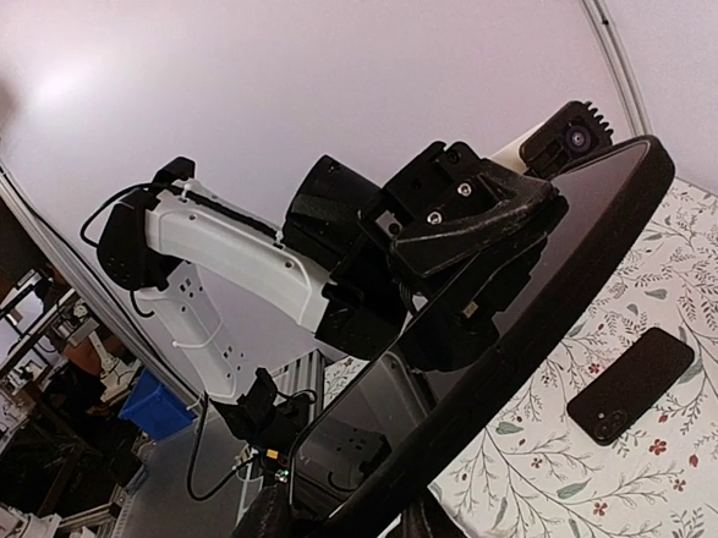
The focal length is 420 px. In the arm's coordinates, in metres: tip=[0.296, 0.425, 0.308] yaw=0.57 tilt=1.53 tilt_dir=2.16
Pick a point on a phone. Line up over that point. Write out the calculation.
Phone: at (626, 390)
Where the gripper would land: (345, 505)
Gap right in the picture: about 0.161 m
Gap up in the picture: about 0.201 m
Picture right, in the arm's axes = (cos(yaw), sin(yaw)) = (cos(0.57), sin(0.57)) = (0.842, 0.540)
Picture up, in the arm's axes = (-sin(yaw), cos(yaw)) = (-0.540, 0.842)
Move = gap right * picture right + gap up * picture up = 0.161 * (0.842, 0.540) + 0.201 * (-0.540, 0.842) = (0.027, 0.256) m
Target = tip + move = (0.296, 0.425) + (0.027, 0.256) = (0.323, 0.681) m
Length of the move = sqrt(0.027^2 + 0.256^2) = 0.257 m
Lined up already (within 0.02 m)? 0.257 >= 0.02, so no
